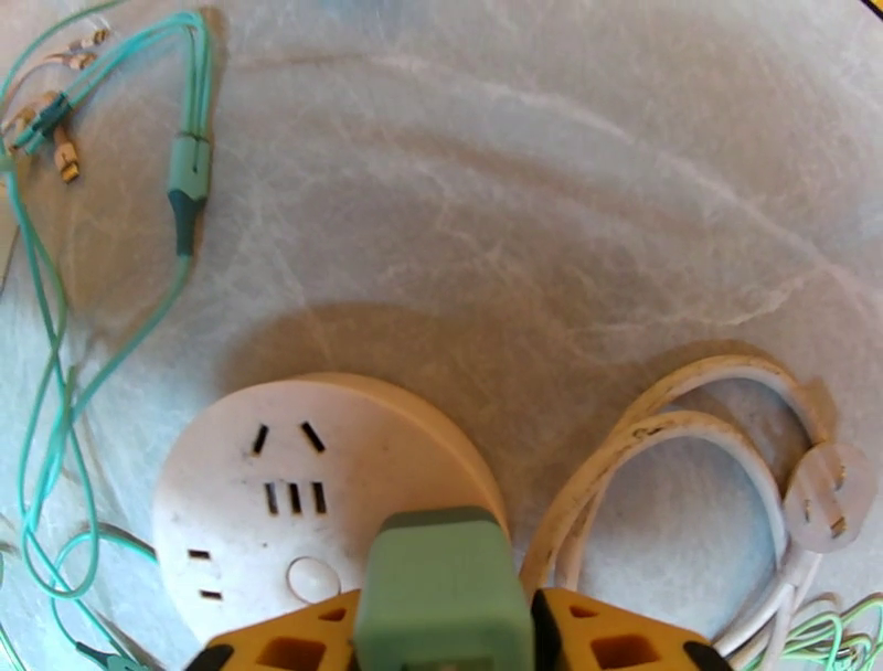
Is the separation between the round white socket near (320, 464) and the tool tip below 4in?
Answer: Yes
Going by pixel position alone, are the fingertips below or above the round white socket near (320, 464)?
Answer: Below
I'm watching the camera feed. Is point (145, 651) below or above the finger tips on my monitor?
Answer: Below
